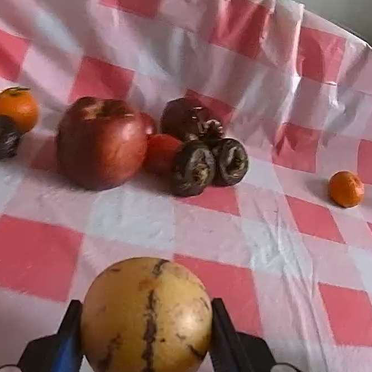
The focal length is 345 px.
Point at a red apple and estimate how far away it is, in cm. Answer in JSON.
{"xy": [102, 142], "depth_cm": 21.9}
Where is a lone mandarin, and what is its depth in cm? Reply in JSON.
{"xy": [346, 188], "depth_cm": 32.2}
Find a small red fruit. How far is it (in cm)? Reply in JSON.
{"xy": [164, 151], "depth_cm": 27.0}
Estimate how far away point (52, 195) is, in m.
0.231
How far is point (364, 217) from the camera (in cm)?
33.0
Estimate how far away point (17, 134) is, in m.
0.240
